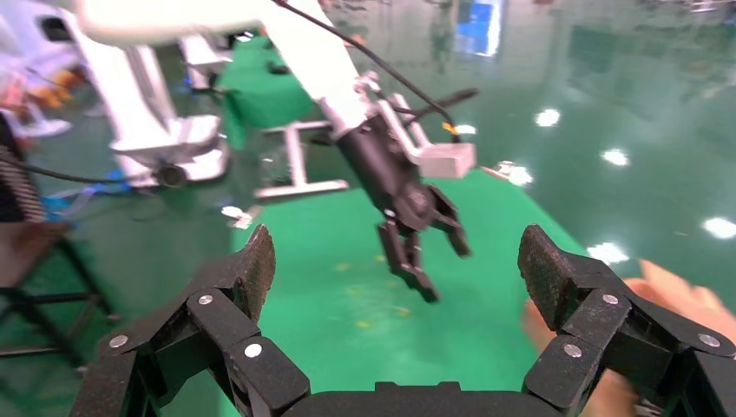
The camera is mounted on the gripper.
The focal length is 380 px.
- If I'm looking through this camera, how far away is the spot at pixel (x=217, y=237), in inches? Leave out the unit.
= 75.7
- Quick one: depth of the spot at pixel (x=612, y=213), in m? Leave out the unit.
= 1.731
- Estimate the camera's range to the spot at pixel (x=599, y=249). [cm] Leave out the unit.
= 156.3
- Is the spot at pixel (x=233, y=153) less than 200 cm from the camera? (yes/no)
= No.
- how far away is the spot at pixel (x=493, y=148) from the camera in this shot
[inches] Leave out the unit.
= 88.4
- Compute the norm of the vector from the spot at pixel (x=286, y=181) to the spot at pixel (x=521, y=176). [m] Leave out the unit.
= 1.367
